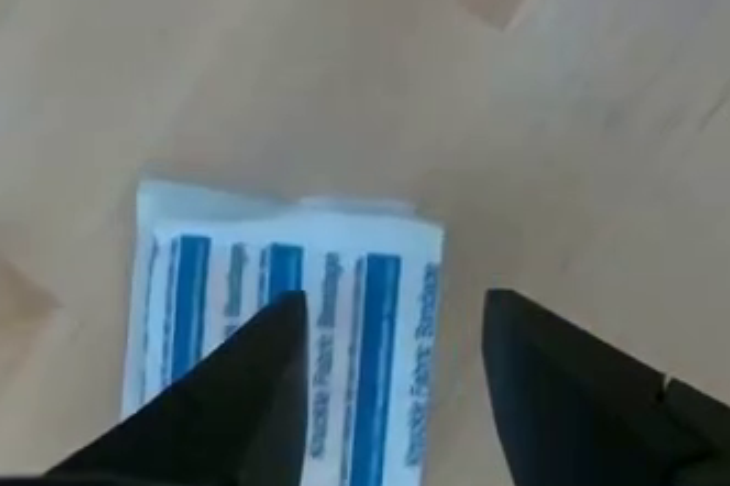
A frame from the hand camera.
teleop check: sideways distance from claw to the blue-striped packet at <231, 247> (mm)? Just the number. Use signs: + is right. -32
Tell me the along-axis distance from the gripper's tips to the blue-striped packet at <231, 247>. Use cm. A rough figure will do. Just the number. 3
